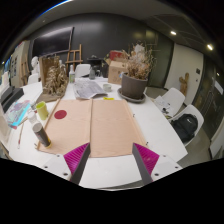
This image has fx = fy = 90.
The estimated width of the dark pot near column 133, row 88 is 19.4 cm.
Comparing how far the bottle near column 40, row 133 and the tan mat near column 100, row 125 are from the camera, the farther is the tan mat.
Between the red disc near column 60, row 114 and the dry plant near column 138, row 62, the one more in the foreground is the red disc.
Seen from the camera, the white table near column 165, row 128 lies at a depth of 51.7 cm.
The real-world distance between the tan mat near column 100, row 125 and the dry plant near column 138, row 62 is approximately 60.6 cm.
